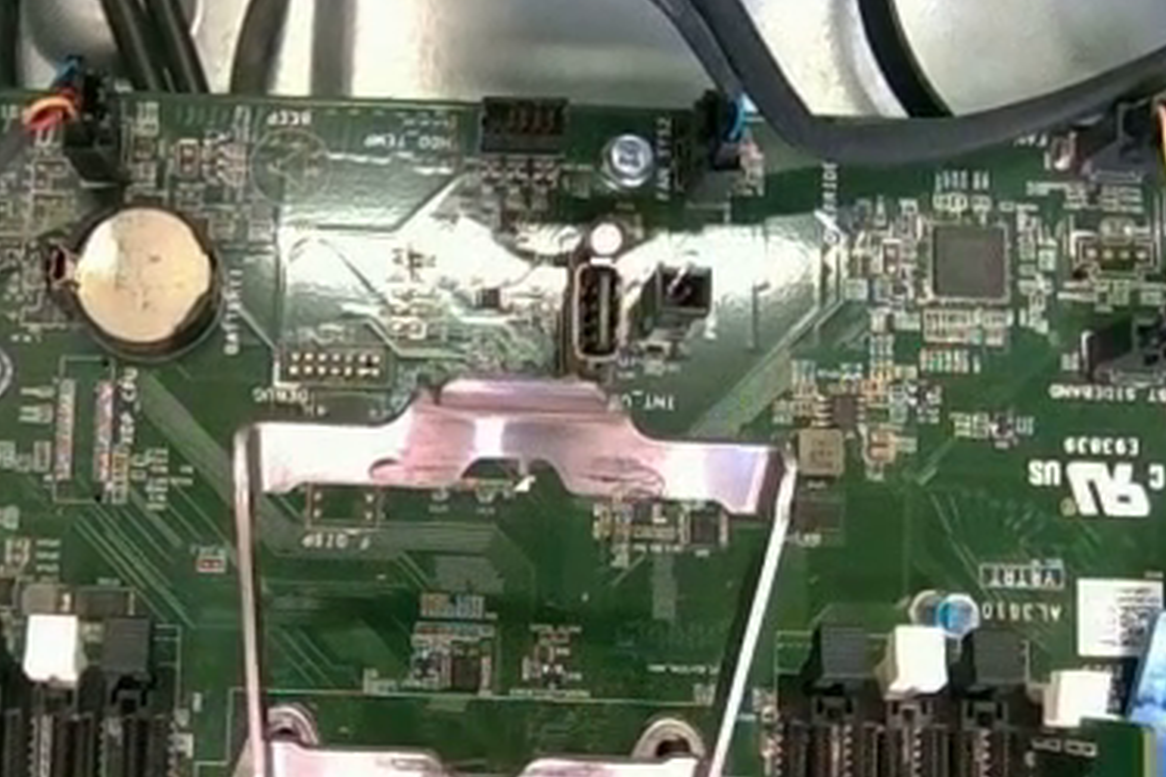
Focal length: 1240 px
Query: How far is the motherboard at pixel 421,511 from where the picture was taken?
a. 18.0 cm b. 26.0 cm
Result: a.
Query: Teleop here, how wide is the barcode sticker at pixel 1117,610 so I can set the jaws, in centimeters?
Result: 1.2 cm
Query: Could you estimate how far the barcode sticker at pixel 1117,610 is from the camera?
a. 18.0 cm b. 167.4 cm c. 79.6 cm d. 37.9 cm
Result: a.
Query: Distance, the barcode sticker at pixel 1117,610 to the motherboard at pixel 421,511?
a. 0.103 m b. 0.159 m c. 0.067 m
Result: a.
